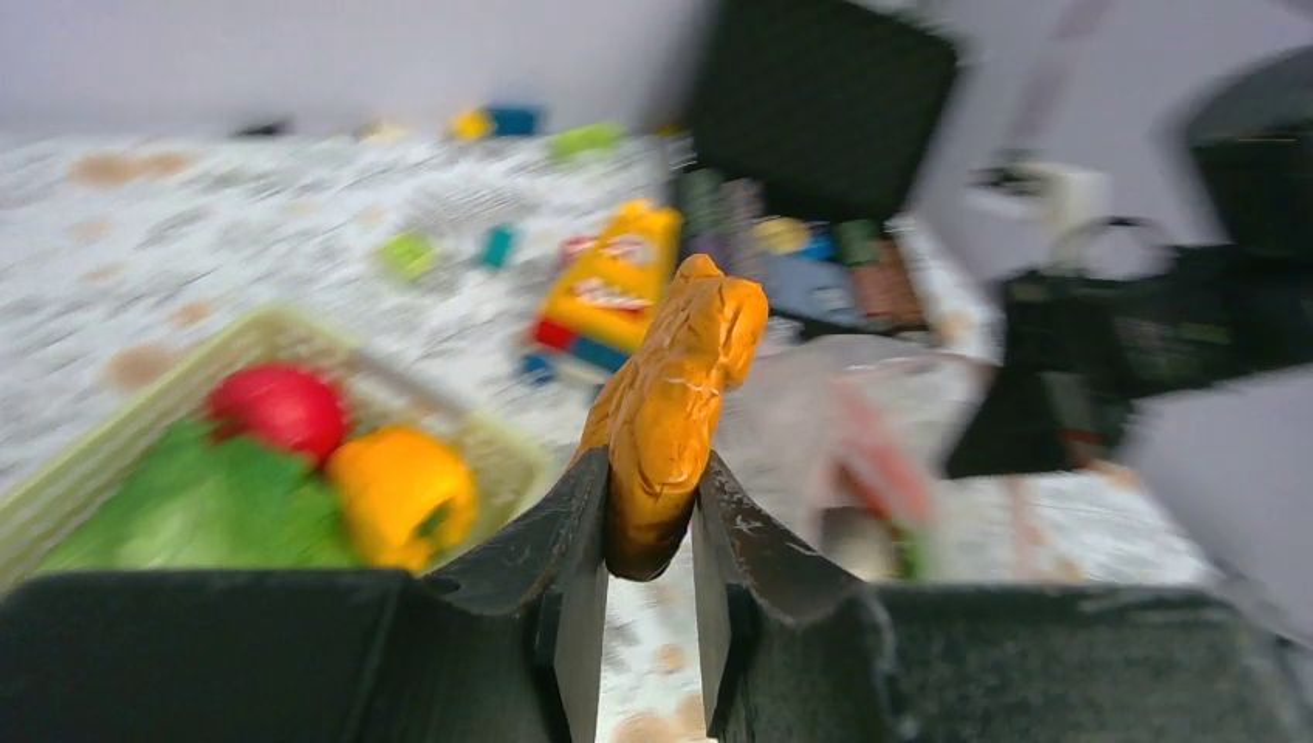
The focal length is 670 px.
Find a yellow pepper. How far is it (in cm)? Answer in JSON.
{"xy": [403, 479], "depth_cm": 37.7}
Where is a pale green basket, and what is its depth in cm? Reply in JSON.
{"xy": [65, 491], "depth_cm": 32.1}
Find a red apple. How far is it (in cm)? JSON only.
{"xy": [276, 403], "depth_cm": 37.3}
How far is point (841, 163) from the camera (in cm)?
77.6
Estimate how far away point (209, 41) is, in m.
0.535
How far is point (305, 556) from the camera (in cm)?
34.8
